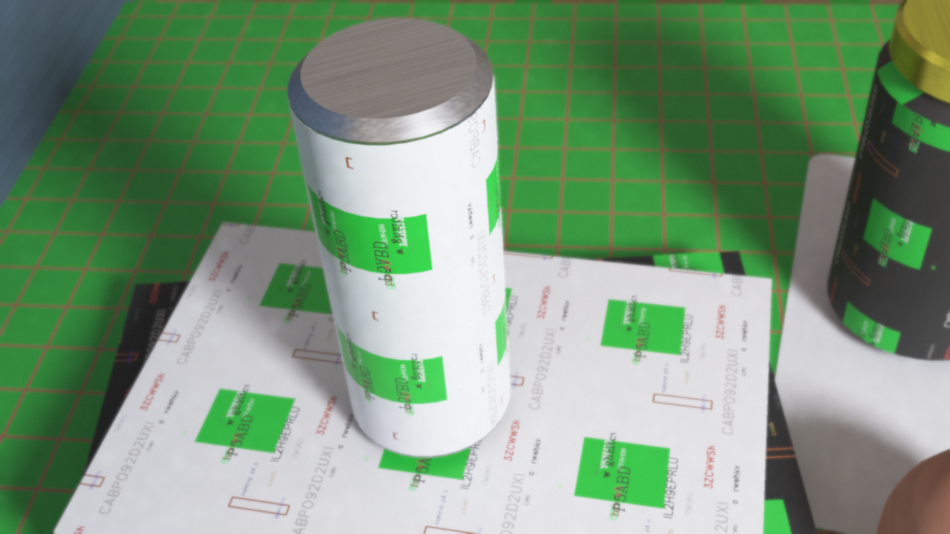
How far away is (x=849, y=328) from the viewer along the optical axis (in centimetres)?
44.5

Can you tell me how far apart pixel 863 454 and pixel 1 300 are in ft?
1.18

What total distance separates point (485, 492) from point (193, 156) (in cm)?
27.9

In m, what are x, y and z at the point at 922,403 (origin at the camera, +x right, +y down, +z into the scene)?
(0.167, 0.051, 0.424)

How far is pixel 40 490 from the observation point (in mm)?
419

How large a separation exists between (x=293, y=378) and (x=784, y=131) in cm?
28.3

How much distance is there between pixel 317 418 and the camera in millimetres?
379

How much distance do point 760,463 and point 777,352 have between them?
0.10 metres

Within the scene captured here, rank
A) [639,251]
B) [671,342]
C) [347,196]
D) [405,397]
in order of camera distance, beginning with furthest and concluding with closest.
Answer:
1. [639,251]
2. [671,342]
3. [405,397]
4. [347,196]

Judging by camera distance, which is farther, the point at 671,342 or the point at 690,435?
the point at 671,342

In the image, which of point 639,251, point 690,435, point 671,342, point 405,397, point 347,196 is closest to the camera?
point 347,196

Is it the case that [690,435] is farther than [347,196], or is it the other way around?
[690,435]

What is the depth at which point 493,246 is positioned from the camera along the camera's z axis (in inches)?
12.52

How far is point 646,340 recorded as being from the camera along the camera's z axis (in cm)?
39.6

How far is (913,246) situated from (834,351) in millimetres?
63

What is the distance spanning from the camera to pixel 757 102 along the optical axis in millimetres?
565

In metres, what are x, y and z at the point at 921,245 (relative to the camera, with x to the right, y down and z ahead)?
(0.156, -0.008, 0.396)

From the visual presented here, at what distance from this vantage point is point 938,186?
0.38m

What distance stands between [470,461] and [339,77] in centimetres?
13.8

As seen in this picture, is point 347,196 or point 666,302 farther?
point 666,302

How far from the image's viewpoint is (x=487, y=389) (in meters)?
0.35

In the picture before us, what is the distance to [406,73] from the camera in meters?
0.29

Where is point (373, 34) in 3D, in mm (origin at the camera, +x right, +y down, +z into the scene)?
(-27, -61, 300)
